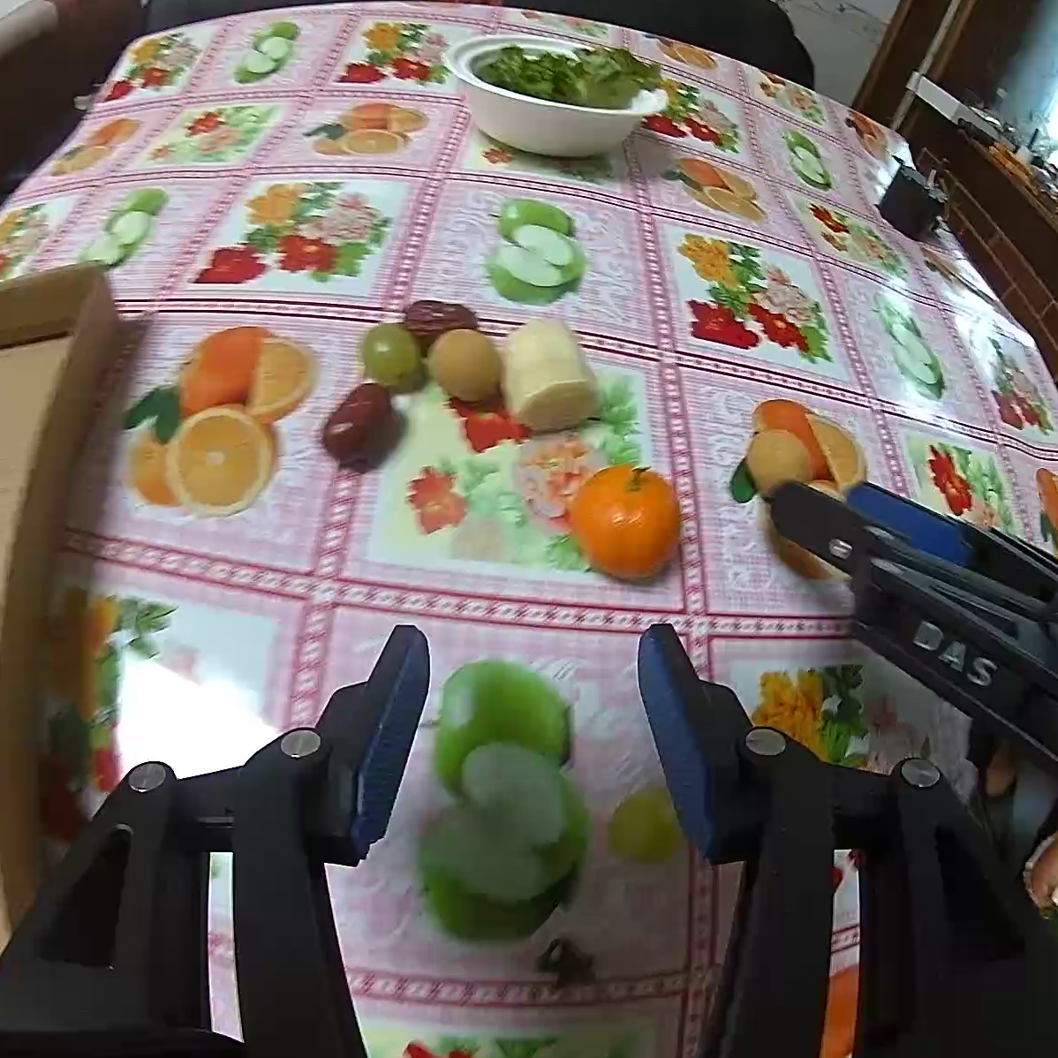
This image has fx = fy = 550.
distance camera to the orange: 160 mm
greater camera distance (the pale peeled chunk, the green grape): the pale peeled chunk
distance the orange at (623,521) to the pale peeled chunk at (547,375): 58 mm
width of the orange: 35 mm
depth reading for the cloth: 255 mm
